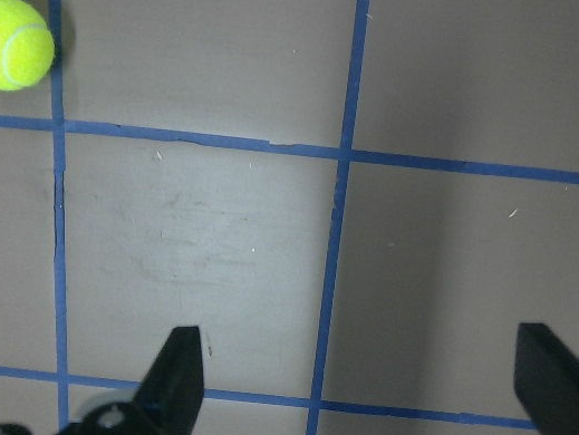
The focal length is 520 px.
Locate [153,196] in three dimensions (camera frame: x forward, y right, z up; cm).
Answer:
(45.2, -11.6, 1.8)

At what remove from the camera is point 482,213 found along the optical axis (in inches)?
17.13

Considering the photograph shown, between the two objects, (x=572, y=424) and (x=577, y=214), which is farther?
(x=577, y=214)

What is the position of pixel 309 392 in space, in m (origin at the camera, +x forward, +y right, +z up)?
(0.492, 0.019, -0.164)

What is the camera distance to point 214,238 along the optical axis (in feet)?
1.503

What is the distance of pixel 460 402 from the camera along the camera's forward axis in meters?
0.485

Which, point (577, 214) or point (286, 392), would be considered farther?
point (286, 392)

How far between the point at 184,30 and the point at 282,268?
0.212 meters

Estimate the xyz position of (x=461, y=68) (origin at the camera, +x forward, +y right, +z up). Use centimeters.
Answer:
(40.5, 13.6, 11.8)

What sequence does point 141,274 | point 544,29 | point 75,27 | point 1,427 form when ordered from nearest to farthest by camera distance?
point 1,427 < point 544,29 < point 75,27 < point 141,274

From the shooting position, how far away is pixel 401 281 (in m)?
0.457

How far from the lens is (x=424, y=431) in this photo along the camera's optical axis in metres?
0.496

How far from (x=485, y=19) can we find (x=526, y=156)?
4.53 inches

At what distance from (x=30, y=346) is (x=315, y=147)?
322 mm

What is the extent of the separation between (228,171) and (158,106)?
7.6 centimetres

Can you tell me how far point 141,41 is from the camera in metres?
0.418

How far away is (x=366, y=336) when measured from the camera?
0.473 m

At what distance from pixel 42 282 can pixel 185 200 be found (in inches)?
6.05

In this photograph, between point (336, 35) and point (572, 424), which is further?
point (336, 35)

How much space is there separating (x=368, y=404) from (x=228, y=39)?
1.144ft

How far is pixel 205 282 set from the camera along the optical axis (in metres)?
0.470

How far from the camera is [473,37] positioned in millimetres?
398

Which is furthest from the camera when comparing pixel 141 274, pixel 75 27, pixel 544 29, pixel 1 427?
pixel 141 274
